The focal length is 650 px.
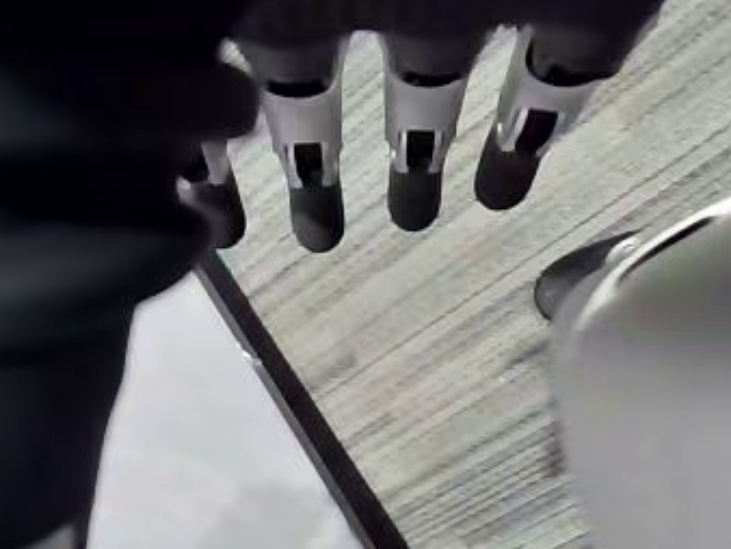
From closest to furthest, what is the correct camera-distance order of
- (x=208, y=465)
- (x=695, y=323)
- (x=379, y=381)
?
1. (x=695, y=323)
2. (x=208, y=465)
3. (x=379, y=381)

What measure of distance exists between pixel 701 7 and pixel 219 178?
57.4cm

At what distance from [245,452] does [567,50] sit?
0.571 m

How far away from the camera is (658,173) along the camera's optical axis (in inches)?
23.11

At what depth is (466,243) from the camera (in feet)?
2.124

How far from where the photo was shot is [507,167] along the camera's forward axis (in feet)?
0.564

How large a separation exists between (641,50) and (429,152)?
1.674 ft

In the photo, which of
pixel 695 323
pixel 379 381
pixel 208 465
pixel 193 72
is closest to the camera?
pixel 193 72

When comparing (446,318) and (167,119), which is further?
(446,318)

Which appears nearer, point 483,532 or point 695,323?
point 695,323

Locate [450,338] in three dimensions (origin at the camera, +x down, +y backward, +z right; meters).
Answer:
(0.064, -0.649, 0.085)

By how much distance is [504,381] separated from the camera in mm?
627

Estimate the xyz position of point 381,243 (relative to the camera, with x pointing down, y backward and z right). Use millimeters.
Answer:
(-31, -682, 17)

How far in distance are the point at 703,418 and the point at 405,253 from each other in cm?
54.0

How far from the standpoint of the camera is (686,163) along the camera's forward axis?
0.580 meters

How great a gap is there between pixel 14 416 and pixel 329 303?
2.132ft

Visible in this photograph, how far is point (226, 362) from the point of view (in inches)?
27.78

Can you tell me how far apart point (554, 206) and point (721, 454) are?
19.98 inches

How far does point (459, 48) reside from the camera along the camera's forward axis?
0.128m

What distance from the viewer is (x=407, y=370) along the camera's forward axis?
0.665 meters

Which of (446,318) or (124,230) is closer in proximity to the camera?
(124,230)

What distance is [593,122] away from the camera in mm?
609

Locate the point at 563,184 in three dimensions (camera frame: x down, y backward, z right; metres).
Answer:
(-0.080, -0.616, 0.181)
